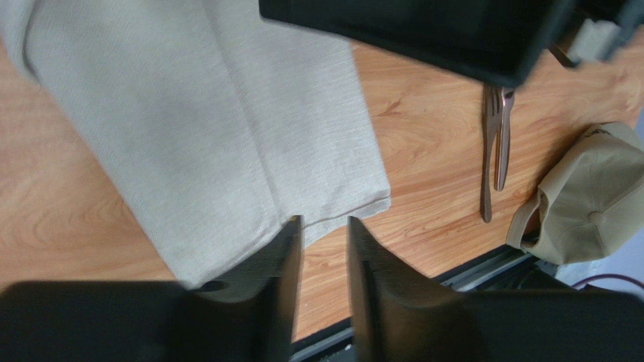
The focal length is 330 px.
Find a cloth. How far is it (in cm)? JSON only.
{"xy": [207, 94], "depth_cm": 19.4}
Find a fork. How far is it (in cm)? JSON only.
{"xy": [493, 117], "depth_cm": 32.1}
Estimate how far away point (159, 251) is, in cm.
21.2
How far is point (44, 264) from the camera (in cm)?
18.2
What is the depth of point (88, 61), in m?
0.16
